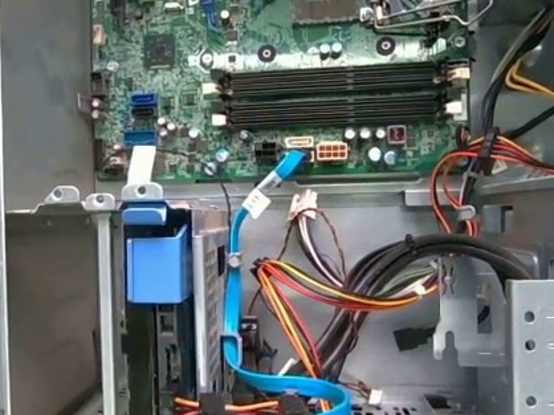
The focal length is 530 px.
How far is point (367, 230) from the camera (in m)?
0.346
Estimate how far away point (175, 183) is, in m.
0.357
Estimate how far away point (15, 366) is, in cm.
25.7
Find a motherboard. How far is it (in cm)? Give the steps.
Pixel: (268, 23)
Endpoints: (93, 37), (469, 37)
Apparent span = 469 - 93 = 376 px
Real span ≈ 24.4 cm
Distance from the camera = focal length * real span / apparent span = 530 * 24.4 / 376 = 34.4 cm
